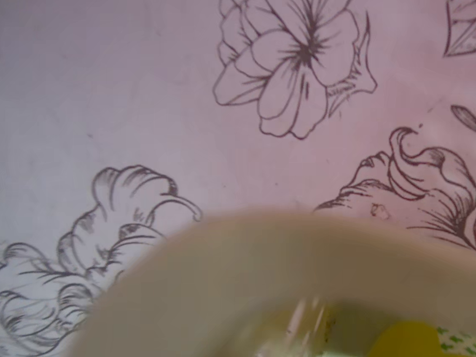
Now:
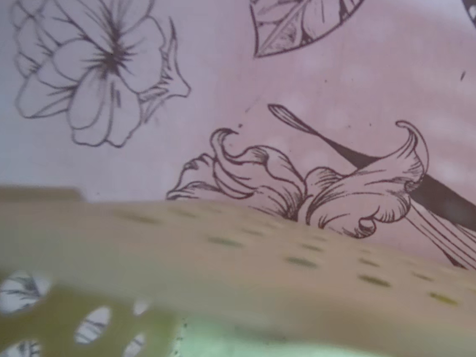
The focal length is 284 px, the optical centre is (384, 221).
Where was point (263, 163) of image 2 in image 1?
[438, 165]
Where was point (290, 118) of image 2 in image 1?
[471, 121]
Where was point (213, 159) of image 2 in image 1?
[390, 158]
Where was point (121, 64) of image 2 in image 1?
[314, 57]
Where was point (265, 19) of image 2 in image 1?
[460, 17]
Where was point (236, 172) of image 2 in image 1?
[410, 173]
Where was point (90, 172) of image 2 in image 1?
[271, 162]
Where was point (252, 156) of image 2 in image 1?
[428, 158]
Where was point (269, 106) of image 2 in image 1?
[452, 107]
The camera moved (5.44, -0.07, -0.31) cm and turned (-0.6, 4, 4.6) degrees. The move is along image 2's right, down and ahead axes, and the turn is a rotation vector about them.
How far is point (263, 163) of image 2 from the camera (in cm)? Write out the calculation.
Match in image 1: (438, 165)
Lens distortion: small
Without the rotation = (438, 165) rotated by (0.6, -4, -4.6) degrees = (413, 159)
Shift in x = 413 - 263 = 150 px
Pixels from centre = 413 - 384 = 29 px
Depth = (focal length × move right - pixels from centre × move ahead) / shift = (284 × 5.44 - 29 × (-0.31)) / 150 = (1544.96 - (-8.99)) / 150 = 1553.95 / 150 = 10.4 cm
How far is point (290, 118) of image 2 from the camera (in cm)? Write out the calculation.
Match in image 1: (471, 121)
Lens distortion: small, but non-square pixels can throw off triangulation
Estimated depth ≈ 10.2 cm
